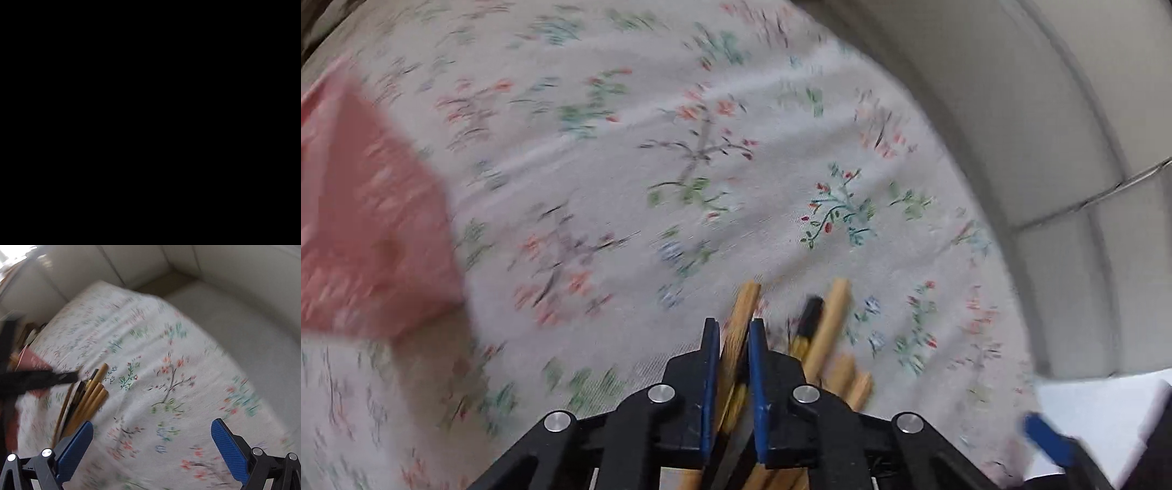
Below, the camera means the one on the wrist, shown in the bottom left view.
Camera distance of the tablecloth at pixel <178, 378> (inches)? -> 6.6 in
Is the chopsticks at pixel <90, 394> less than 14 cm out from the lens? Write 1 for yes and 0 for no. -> 0
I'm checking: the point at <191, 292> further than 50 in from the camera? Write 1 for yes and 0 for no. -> 0
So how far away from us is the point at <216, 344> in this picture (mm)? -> 174 mm
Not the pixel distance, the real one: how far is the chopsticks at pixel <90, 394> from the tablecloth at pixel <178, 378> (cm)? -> 13.3 cm
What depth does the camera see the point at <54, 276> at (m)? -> 0.675 m
